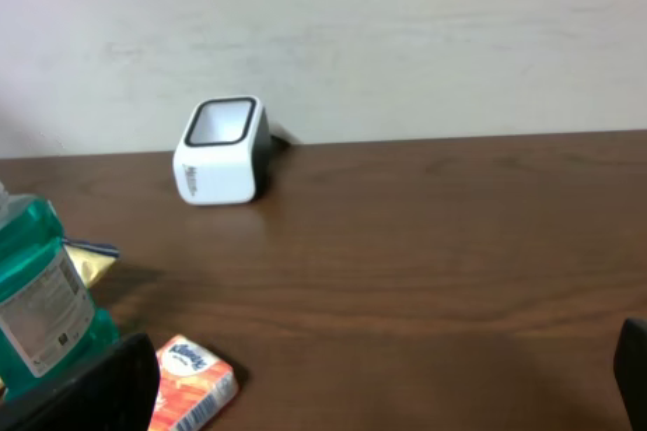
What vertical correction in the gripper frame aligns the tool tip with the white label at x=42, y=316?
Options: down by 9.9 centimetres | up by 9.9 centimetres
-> down by 9.9 centimetres
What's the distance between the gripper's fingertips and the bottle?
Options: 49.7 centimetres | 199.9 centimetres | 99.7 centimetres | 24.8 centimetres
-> 24.8 centimetres
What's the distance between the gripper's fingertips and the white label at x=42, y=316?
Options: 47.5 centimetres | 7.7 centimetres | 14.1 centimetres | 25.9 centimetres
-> 25.9 centimetres
